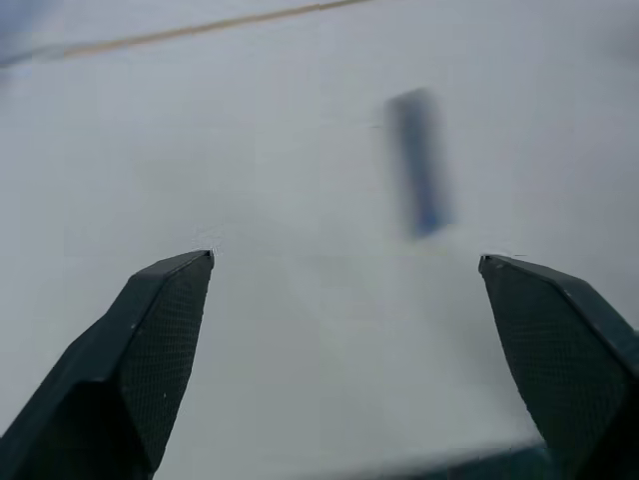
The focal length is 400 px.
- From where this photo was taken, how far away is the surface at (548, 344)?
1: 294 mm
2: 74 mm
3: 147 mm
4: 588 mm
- 2
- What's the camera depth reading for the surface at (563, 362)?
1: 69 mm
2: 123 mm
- 1
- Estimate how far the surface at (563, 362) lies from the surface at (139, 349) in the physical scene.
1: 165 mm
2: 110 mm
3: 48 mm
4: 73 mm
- 4
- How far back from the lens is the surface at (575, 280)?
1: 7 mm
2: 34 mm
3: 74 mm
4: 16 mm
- 3
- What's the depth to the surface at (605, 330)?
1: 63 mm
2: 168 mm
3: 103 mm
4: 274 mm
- 1
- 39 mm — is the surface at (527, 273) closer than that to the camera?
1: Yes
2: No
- 2
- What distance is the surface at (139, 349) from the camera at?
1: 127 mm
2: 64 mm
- 2
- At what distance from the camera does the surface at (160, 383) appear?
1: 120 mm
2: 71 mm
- 2
